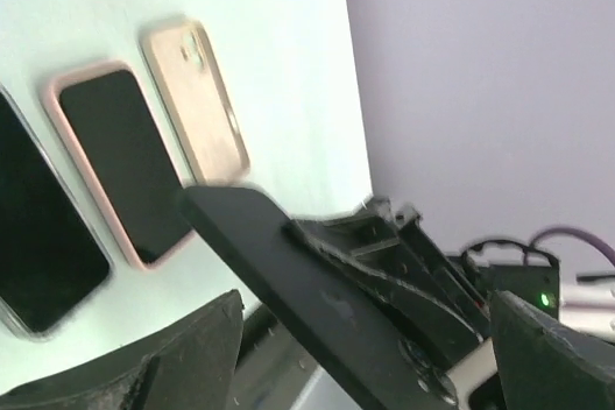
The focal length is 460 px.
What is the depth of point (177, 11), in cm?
39.9
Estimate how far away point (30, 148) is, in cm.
27.6
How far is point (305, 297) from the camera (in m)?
0.183
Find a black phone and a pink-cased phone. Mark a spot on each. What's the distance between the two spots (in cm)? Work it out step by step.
Black phone: at (113, 138), depth ≈ 32.9 cm
Pink-cased phone: at (58, 83), depth ≈ 29.1 cm
Difference across the image ≈ 3.0 cm
Depth difference = 32.9 − 29.1 = 3.8 cm
Distance = √(difference across the image² + depth difference²) = √(3.0² + 3.8²) = 4.8 cm
